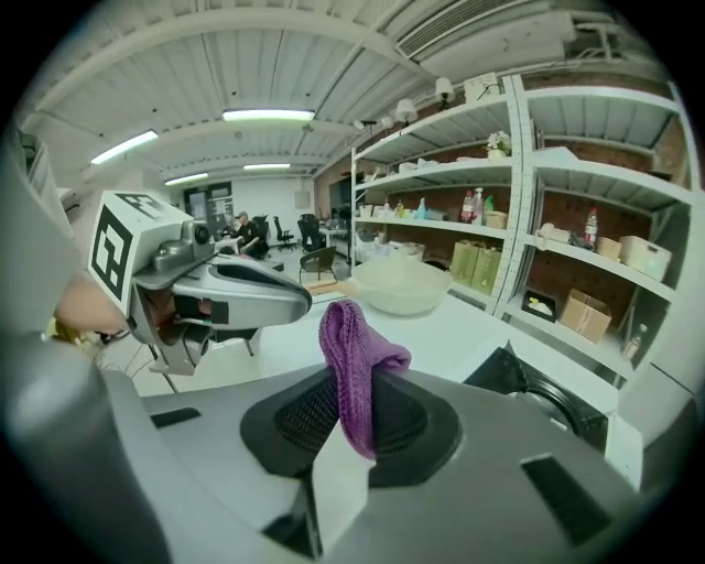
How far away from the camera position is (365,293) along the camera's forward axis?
41.6cm

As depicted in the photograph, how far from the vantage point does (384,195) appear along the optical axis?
8.004 ft

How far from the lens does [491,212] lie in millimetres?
800

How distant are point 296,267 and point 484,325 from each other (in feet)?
11.770

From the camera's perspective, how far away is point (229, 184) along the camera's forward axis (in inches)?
173.52

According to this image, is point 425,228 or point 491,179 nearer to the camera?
point 491,179

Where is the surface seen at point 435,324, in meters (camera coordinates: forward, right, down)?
(0.404, 0.214, 0.112)

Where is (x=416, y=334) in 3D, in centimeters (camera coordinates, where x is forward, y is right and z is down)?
(37.2, 15.0, 12.5)

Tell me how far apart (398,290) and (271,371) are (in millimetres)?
470

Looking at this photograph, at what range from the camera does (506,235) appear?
733 millimetres

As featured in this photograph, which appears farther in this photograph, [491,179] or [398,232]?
[398,232]

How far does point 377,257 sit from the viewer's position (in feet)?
6.333

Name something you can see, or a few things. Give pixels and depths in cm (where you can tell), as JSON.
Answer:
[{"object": "cloth", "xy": [356, 368], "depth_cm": 8.7}, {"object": "stove", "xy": [541, 398]}]

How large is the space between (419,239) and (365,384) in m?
2.268

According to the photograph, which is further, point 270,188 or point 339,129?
point 270,188

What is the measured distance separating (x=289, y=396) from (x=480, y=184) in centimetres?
195.3

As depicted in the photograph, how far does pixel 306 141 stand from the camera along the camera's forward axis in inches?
124.27

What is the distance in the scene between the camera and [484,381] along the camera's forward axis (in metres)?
0.154
